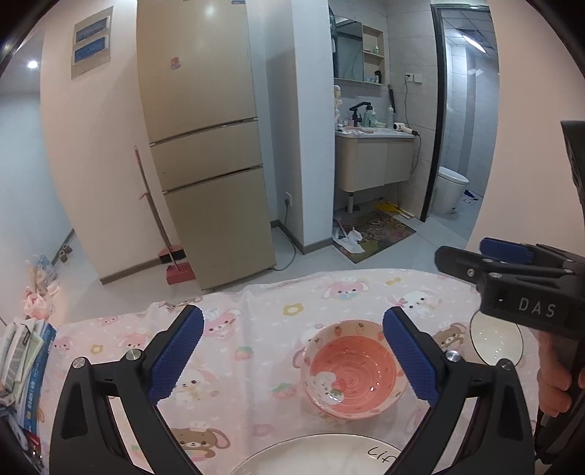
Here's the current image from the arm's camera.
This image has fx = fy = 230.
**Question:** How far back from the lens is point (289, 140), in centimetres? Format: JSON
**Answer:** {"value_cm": 127.0}

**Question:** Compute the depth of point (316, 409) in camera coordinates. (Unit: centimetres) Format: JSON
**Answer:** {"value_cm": 22.4}

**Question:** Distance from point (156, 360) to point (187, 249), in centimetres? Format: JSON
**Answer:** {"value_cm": 117.4}

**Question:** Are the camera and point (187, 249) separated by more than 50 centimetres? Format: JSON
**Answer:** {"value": true}

